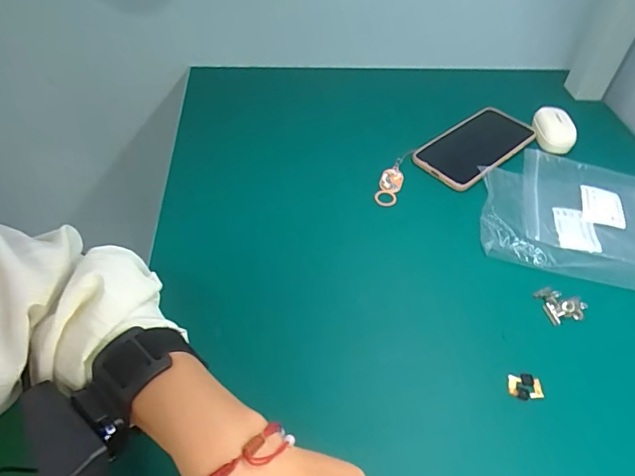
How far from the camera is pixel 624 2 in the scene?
60.1cm

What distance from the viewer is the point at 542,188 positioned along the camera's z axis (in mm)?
528

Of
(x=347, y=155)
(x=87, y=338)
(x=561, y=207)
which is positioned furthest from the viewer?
(x=347, y=155)

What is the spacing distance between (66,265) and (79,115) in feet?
1.051

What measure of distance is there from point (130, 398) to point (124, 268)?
80mm

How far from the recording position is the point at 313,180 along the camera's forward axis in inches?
23.54

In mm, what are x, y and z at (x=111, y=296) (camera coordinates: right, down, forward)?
(-121, 34, 273)

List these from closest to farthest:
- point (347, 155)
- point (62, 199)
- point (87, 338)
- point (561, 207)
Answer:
1. point (87, 338)
2. point (561, 207)
3. point (347, 155)
4. point (62, 199)

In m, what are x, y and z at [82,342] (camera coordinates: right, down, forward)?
(-0.135, 0.060, 0.267)

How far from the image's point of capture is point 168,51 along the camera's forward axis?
1.197 feet

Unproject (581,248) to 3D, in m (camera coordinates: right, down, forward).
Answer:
(0.272, 0.011, 0.479)

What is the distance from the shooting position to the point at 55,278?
11.01 inches

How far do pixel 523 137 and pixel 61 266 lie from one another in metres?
0.529

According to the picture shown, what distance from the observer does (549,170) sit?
545 millimetres

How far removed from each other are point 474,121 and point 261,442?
0.499 m

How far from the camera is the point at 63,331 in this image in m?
0.274

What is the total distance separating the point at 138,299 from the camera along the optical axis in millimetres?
291

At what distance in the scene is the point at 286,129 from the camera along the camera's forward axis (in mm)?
568

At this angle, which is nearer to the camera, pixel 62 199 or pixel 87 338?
pixel 87 338

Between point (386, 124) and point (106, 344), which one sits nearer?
point (106, 344)

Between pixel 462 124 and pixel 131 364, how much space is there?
0.491 meters

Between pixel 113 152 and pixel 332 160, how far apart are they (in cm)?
29.1

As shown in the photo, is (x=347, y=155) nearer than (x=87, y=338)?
No
